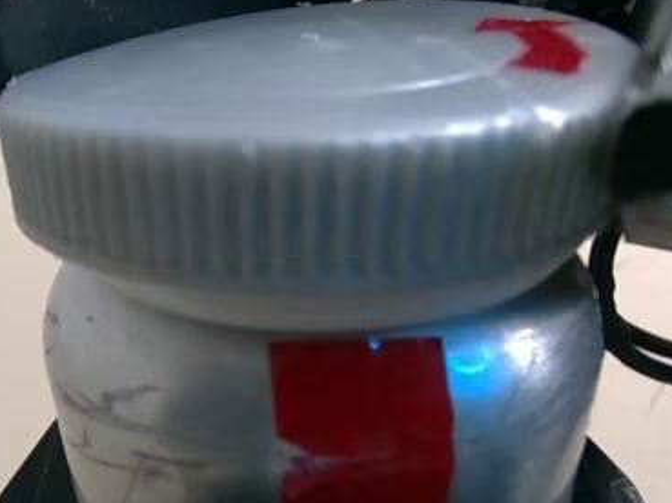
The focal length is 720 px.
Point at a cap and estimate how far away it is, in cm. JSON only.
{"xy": [317, 159], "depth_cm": 5.0}
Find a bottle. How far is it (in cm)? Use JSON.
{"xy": [317, 214], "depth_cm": 5.2}
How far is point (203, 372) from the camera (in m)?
0.06
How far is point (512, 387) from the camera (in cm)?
6.1
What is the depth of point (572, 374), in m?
0.06
